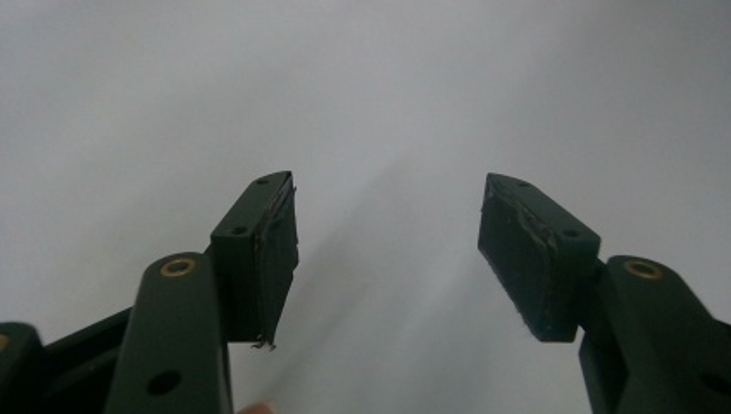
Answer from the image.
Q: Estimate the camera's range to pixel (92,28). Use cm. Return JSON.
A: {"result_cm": 16.0}
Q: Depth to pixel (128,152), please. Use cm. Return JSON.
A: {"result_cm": 14.5}
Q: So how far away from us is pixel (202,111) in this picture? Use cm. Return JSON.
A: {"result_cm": 15.5}
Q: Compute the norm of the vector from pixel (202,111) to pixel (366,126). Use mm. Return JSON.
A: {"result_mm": 68}
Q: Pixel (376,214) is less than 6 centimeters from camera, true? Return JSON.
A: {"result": false}
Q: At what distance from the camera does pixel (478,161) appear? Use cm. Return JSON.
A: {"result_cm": 16.3}
